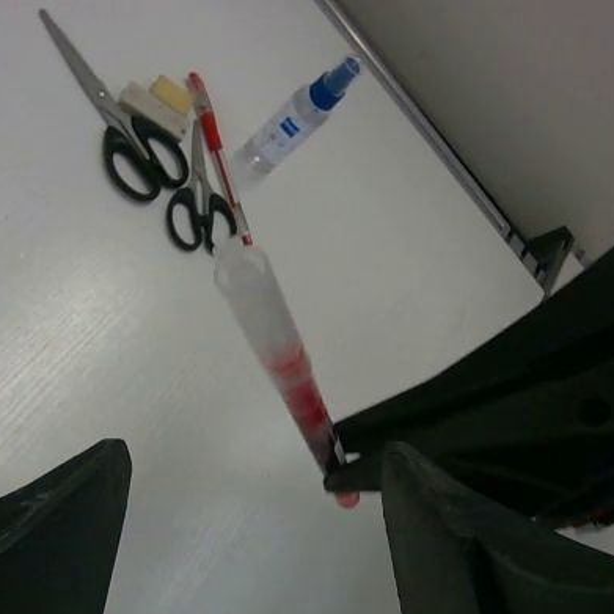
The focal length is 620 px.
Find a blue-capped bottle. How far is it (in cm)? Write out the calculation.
Position in the image: (308, 109)
Edge pixels: (236, 180), (357, 59)
Span in pixels = √((357 - 236)² + (180 - 59)²) = 171 px
Real span ≈ 13.7 cm
Distance from the camera = focal length · real span / span in pixels = 620 · 13.7 / 171 = 49.7 cm
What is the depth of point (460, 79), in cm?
70.5
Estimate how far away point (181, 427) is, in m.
0.440
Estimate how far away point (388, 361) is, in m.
0.564
